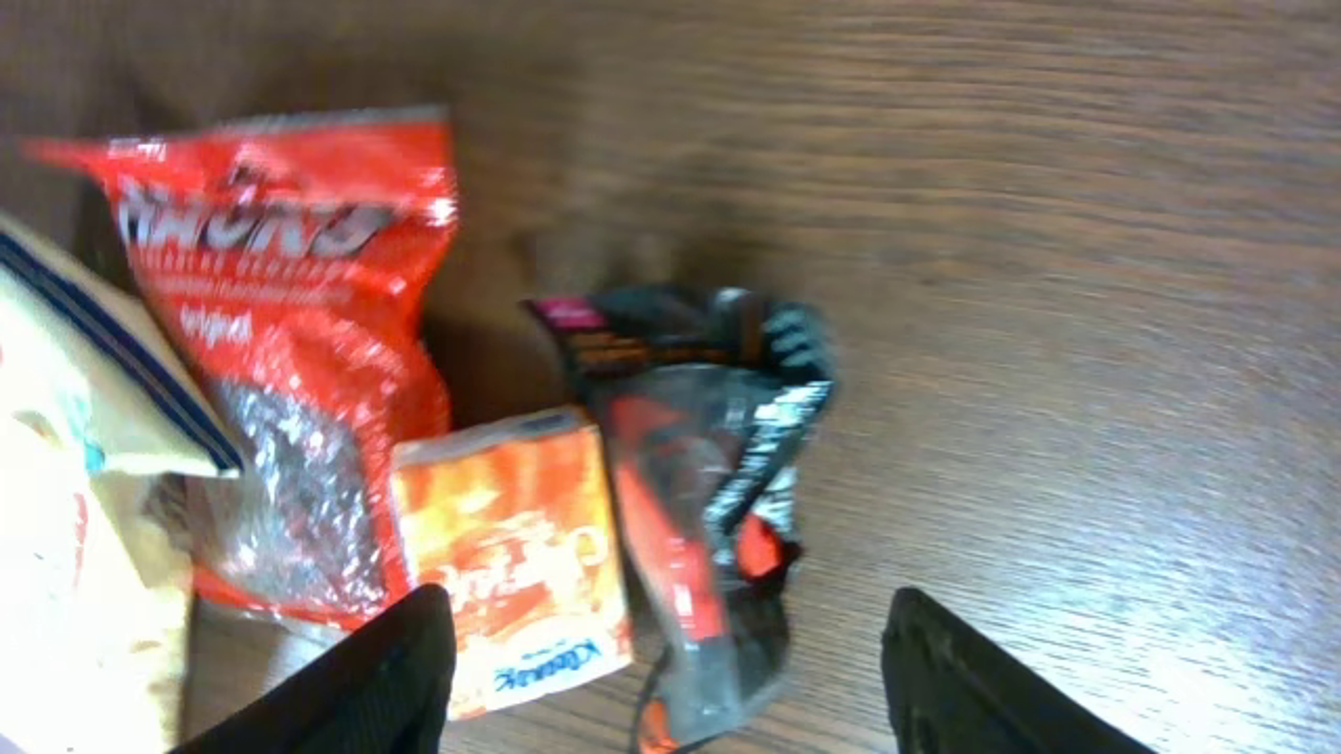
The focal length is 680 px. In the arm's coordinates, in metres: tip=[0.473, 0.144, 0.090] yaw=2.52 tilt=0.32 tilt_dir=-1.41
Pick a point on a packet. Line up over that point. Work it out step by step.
Packet: pixel (499, 484)
Going straight down, the gripper lands at: (732, 460)
Error right in the picture ≈ -0.057 m
Error up in the picture ≈ -0.009 m
Picture right, in the arm's axes = (cos(yaw), sin(yaw)) = (cos(2.52), sin(2.52)) = (-0.813, 0.582)
Picture up, in the arm's axes = (-sin(yaw), cos(yaw)) = (-0.582, -0.813)
Move = error right × picture right + error up × picture up = -0.057 × (-0.813, 0.582) + (-0.009) × (-0.582, -0.813) = (0.052, -0.026) m
Target = tip + move = (0.473, 0.144) + (0.052, -0.026) = (0.525, 0.118) m
Length of the move = √(0.052² + (-0.026)²) = 0.058 m
Lined up to begin with (within 0.02 m)? 0.058 ≥ 0.02, so no
